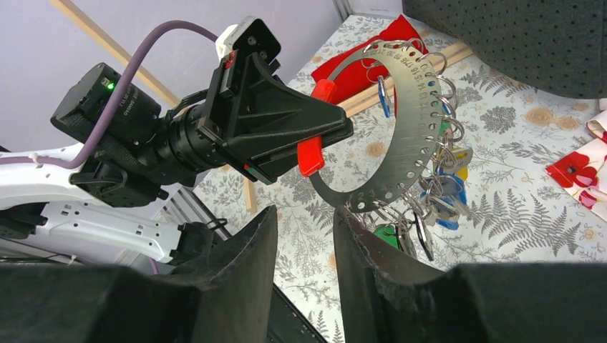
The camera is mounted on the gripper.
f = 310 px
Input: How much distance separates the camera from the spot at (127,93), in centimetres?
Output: About 24.2 centimetres from the camera.
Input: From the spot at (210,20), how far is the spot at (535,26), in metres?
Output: 0.638 metres or so.
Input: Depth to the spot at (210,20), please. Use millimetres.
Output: 720 millimetres.
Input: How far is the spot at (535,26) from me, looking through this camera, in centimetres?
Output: The spot at (535,26) sits about 43.3 centimetres away.
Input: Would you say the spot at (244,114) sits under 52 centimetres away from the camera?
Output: yes
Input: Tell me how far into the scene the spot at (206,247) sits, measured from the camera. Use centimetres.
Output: The spot at (206,247) sits about 56.7 centimetres away.
